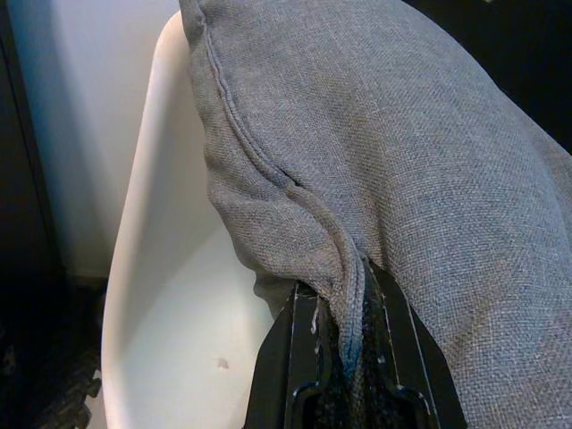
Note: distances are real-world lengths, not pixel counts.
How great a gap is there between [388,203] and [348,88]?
4.8cm

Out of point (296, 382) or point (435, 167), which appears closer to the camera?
point (296, 382)

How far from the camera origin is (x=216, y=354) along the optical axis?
445 mm

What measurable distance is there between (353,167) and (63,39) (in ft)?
1.905

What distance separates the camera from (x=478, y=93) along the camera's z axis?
0.138m

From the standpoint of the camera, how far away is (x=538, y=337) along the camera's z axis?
3.52 inches

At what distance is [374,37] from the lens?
0.145 metres

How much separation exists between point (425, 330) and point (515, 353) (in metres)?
0.029

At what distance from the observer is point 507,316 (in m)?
0.090

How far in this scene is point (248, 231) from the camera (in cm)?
11.2

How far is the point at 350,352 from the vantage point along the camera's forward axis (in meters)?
0.079

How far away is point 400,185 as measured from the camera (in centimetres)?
11.0

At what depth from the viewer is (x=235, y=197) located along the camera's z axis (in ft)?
0.397

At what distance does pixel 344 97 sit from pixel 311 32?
40 mm

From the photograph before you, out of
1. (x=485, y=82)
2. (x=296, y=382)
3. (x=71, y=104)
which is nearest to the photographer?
(x=296, y=382)

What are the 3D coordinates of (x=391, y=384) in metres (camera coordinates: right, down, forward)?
(0.018, 0.031, 0.066)

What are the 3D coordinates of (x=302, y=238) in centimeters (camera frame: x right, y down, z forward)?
(0.4, 0.7, 9.9)

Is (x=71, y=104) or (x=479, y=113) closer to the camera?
(x=479, y=113)

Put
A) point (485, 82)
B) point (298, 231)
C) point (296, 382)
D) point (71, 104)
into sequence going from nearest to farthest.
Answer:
1. point (296, 382)
2. point (298, 231)
3. point (485, 82)
4. point (71, 104)

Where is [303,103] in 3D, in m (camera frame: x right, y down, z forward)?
(0.005, -0.041, 0.136)

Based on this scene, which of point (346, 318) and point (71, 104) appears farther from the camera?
point (71, 104)

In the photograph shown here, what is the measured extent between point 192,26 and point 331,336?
16.4 centimetres

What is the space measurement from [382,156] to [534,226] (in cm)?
5.0
